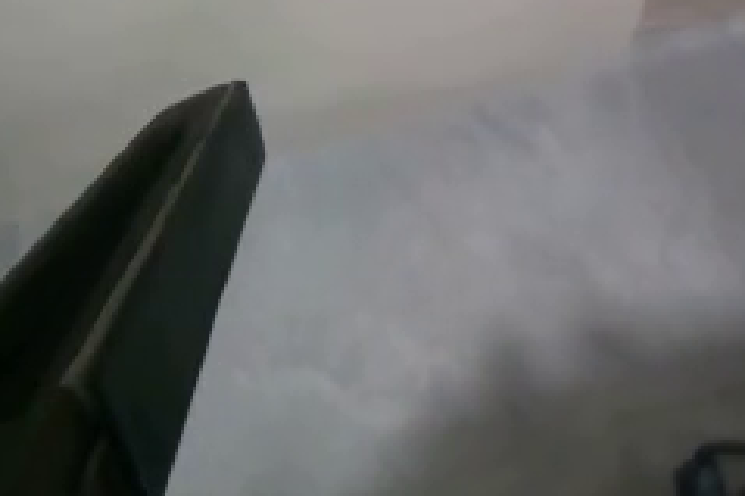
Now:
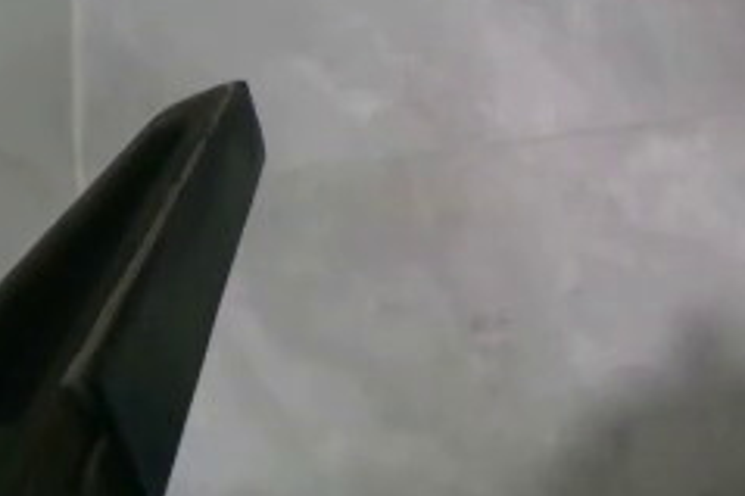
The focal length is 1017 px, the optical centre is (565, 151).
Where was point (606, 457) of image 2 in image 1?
out of view
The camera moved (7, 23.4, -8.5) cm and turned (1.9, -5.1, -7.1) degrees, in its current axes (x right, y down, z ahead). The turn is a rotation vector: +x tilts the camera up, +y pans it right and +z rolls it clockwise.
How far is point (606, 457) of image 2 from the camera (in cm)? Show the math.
Match in image 1: out of view, so can't triangulate
Depth: about 71.5 cm
